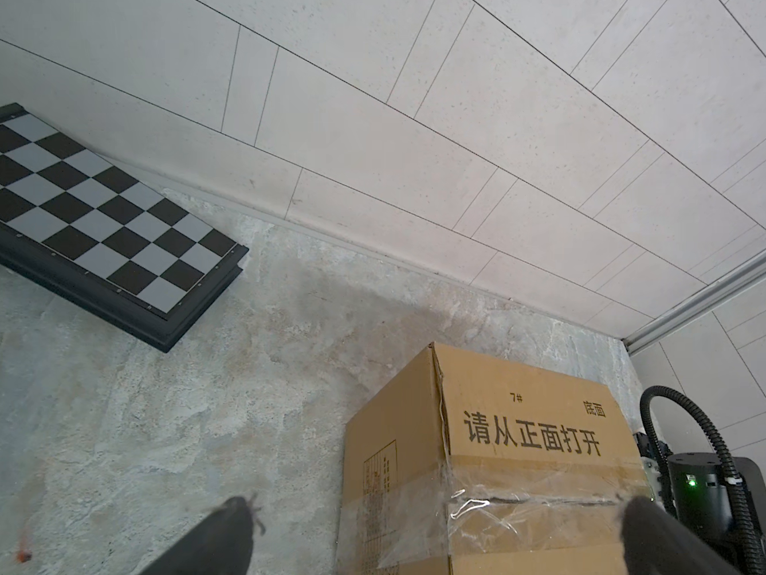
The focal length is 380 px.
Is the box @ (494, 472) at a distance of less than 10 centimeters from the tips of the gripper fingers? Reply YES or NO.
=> NO.
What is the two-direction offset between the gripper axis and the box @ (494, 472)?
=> Right: 4.0 centimeters; down: 12.1 centimeters.
